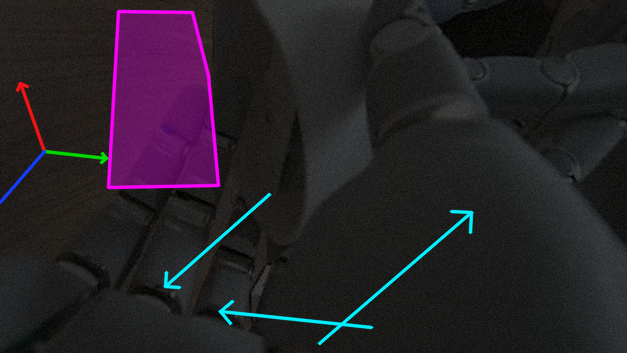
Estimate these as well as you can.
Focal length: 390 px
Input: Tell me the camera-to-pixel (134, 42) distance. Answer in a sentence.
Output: From the lens, pixel (134, 42) is about 38.8 centimetres away.
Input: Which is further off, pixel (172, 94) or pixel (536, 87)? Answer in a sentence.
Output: Between pixel (172, 94) and pixel (536, 87), the object deeper in the scene is pixel (172, 94).
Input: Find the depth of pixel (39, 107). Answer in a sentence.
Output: The z-distance from the camera to pixel (39, 107) is 26.3 centimetres.
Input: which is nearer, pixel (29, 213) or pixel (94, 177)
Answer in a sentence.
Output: Between pixel (29, 213) and pixel (94, 177), the one more in the foreground is pixel (29, 213).
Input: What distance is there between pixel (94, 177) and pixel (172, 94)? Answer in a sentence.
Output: Pixel (94, 177) and pixel (172, 94) sit about 17.6 centimetres from each other.
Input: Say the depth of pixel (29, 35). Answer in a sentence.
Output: Pixel (29, 35) is at a depth of 25.7 centimetres.
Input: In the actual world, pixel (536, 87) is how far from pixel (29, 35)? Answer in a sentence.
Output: From pixel (536, 87) to pixel (29, 35) it is 29.8 centimetres.
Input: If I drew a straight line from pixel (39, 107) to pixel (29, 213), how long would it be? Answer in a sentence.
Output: Between pixel (39, 107) and pixel (29, 213), the distance is 7.1 centimetres.
